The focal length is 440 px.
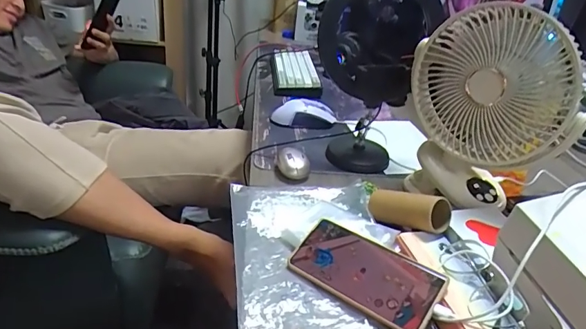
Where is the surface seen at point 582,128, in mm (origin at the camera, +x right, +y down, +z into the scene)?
(335, -42, 507)

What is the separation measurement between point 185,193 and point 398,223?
0.680 m

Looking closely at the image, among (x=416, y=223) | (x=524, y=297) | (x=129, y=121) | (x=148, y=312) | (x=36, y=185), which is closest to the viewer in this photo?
(x=524, y=297)

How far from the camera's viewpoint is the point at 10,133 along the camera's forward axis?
0.709 m

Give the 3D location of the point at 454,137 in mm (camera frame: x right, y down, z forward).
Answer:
(222, -38, 605)

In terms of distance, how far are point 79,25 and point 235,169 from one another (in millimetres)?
1193

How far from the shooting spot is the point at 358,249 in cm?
49.8

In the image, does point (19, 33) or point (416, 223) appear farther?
point (19, 33)

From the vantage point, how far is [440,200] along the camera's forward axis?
0.523 metres

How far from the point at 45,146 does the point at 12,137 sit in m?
0.051

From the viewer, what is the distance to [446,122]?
601mm

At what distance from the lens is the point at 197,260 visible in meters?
0.844

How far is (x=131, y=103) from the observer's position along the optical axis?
143.1 cm

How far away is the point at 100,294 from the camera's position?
3.050ft

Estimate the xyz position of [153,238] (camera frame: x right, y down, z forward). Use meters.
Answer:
(-0.263, 0.140, 0.829)

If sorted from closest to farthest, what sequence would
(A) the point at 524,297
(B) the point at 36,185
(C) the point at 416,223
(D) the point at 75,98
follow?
(A) the point at 524,297 < (C) the point at 416,223 < (B) the point at 36,185 < (D) the point at 75,98

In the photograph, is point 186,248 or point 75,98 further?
point 75,98

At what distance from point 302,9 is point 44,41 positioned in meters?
0.921

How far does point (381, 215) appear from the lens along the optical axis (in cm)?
57.0

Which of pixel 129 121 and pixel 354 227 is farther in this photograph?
pixel 129 121

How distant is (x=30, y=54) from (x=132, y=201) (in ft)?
3.082

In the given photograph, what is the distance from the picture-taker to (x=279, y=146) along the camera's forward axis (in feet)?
2.389

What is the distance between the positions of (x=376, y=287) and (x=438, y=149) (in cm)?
27.6
